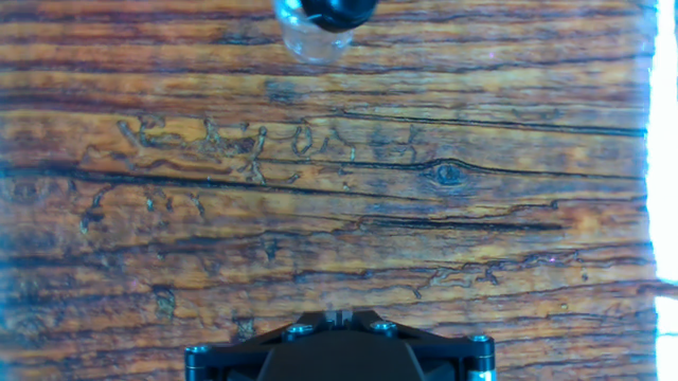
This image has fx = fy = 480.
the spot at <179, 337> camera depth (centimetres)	44.3
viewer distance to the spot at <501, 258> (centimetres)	44.8
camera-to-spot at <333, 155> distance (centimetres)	44.5
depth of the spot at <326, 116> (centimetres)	44.5
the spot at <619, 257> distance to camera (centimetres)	45.0
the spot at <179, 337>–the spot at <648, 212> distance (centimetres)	45.3
